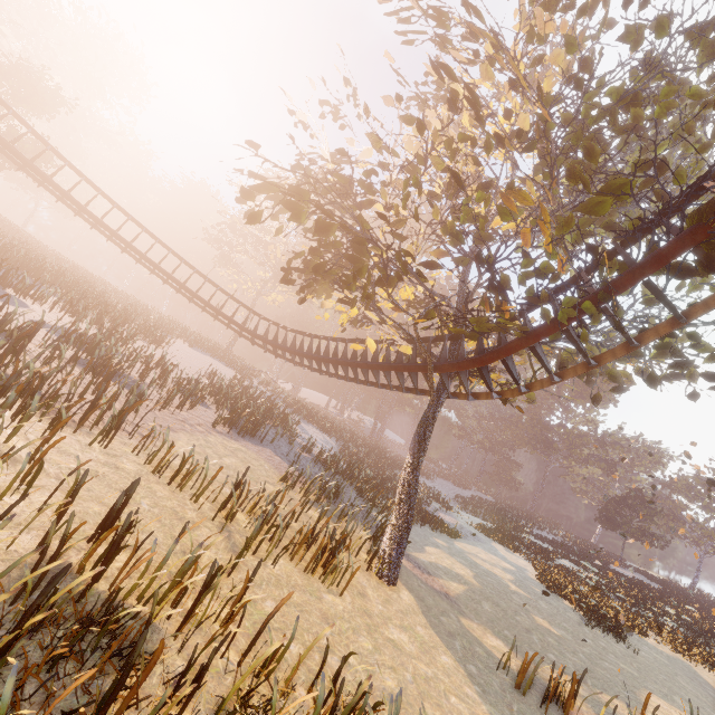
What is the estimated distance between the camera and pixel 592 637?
15.2 metres

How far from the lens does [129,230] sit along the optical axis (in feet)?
216

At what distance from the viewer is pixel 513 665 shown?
10.6 meters

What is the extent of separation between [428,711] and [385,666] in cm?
101

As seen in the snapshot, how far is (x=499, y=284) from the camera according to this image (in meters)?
8.35

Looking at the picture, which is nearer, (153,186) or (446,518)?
(446,518)

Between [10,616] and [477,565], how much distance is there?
1945cm

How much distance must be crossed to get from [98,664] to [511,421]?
6743cm

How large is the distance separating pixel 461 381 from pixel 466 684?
765cm

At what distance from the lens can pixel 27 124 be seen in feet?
56.8

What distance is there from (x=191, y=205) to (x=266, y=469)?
7284 cm

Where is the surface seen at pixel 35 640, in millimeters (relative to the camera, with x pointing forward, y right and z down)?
(3965, -3575, 3141)

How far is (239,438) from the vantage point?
1556 cm

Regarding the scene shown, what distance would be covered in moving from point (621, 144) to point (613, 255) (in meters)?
6.31

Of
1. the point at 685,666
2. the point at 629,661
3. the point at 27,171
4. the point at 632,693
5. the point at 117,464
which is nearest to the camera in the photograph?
the point at 117,464

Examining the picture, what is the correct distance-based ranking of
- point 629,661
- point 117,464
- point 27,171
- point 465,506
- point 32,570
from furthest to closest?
1. point 465,506
2. point 27,171
3. point 629,661
4. point 117,464
5. point 32,570

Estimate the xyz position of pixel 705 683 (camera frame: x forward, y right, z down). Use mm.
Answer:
(15898, 15476, 14482)

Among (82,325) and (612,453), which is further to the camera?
(612,453)

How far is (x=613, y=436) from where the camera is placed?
172 ft

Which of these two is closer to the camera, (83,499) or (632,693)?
(83,499)

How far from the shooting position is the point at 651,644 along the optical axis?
17703 mm

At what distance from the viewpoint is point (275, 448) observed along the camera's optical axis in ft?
58.5

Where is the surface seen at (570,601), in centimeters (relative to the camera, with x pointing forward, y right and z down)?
(1906, 1135, 1302)
